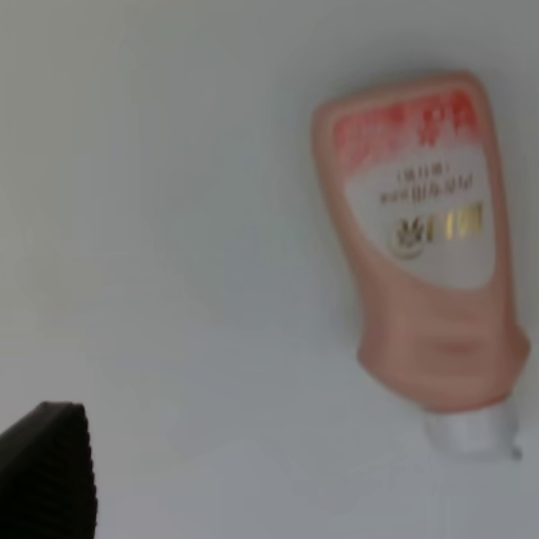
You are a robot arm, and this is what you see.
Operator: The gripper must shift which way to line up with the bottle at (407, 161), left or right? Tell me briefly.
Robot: Looks like right.
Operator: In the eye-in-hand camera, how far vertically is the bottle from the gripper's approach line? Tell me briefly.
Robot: Jog 0.3 cm up.
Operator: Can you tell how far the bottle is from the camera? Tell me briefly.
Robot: About 22.8 cm from the camera.
